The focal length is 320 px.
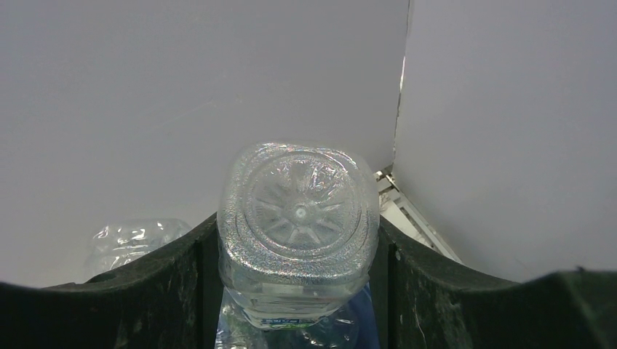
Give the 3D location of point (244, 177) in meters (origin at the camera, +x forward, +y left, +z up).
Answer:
(0.124, 0.026, 0.000)

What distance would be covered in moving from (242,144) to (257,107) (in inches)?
2.10

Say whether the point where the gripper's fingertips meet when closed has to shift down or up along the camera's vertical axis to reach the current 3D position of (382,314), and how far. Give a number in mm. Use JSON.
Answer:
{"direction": "down", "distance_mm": 29}

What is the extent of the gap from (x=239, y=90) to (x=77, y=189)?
0.193m

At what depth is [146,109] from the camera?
29.4cm

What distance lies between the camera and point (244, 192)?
0.399 feet

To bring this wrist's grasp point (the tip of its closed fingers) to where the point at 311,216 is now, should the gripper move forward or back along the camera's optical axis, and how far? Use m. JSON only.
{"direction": "back", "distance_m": 0.030}

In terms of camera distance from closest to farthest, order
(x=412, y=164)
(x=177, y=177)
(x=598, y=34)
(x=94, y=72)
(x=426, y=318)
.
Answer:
(x=426, y=318) < (x=598, y=34) < (x=94, y=72) < (x=177, y=177) < (x=412, y=164)

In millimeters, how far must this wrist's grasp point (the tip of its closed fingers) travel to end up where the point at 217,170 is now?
271

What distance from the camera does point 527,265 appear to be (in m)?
0.391

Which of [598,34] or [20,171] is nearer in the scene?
[598,34]

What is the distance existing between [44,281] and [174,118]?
0.912 feet

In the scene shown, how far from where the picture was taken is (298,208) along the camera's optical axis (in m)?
0.120

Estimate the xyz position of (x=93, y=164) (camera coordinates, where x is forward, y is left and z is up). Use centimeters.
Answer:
(30.7, 21.4, 1.2)

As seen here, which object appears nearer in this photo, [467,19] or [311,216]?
[311,216]

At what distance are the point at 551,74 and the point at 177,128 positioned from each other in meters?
0.346

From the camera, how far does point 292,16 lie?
30.2 centimetres

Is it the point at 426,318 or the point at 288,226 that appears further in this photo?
the point at 288,226

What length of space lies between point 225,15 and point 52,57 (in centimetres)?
13.4

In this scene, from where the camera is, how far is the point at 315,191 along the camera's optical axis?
0.409 ft

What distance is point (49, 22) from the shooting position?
0.217m

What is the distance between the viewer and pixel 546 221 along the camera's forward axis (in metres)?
0.333

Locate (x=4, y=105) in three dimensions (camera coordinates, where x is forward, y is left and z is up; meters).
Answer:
(0.237, 0.233, 0.054)

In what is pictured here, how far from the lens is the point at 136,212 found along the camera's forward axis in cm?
37.9

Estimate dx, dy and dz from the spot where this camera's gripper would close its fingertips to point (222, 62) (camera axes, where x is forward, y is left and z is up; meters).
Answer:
(0.150, 0.078, 0.127)

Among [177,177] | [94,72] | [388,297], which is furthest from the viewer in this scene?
[177,177]

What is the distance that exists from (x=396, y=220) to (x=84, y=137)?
1.479ft
